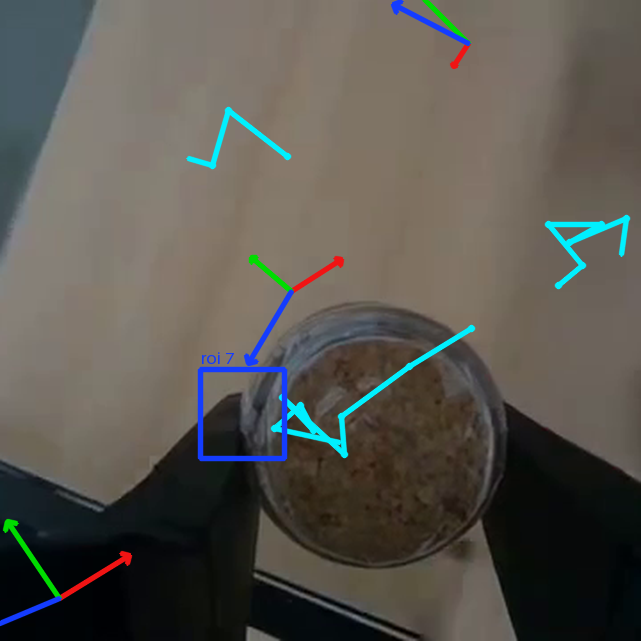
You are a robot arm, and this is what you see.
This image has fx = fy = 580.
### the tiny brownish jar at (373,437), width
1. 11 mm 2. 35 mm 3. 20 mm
2

